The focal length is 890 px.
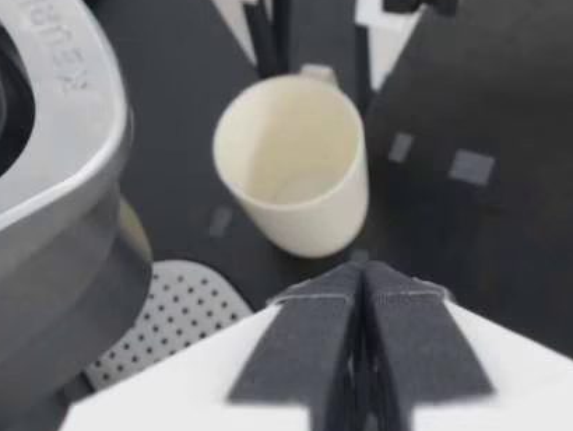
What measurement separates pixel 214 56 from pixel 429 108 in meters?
0.143

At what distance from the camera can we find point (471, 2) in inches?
21.58

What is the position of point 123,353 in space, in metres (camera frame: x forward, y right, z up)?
(0.477, -0.085, -0.073)

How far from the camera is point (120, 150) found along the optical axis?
233 mm

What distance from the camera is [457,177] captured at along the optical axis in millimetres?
503

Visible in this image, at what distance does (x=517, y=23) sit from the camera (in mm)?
535

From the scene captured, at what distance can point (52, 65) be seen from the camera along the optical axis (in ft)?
0.782

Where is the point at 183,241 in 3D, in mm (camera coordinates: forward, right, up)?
(524, -59, -15)

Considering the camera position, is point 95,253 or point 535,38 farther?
point 535,38

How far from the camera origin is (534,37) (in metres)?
0.529

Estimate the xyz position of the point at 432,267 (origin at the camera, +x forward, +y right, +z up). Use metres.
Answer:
(0.483, 0.080, -0.029)

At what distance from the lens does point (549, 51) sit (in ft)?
1.715

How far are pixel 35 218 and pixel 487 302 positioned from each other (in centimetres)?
30.2

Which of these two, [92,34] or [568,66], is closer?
[92,34]

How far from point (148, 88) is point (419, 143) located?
0.579ft

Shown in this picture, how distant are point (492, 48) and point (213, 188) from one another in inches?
7.37

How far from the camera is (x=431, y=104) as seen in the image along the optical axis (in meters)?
0.526

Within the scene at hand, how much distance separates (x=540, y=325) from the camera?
45.8 centimetres

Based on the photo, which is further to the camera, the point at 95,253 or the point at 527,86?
the point at 527,86

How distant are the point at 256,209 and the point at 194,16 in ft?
0.662

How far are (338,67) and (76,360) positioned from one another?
0.308 metres
